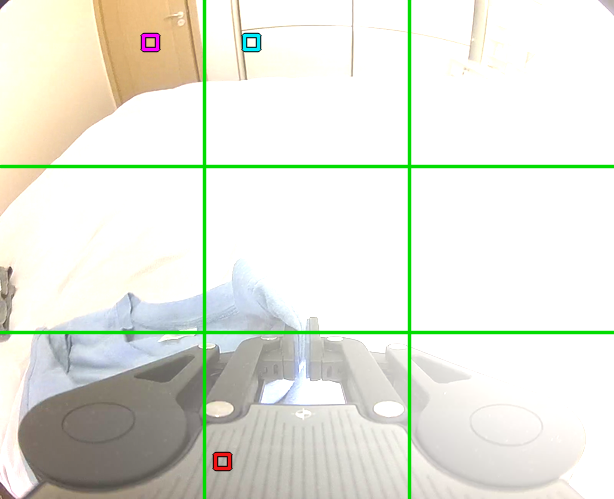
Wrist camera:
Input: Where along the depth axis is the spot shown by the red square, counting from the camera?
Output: Depth: 1.6 inches.
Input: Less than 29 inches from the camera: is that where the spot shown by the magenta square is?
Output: nope
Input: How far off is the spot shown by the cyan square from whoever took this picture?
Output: About 56.6 inches.
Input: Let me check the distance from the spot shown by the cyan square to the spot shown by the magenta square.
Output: roughly 28.1 inches
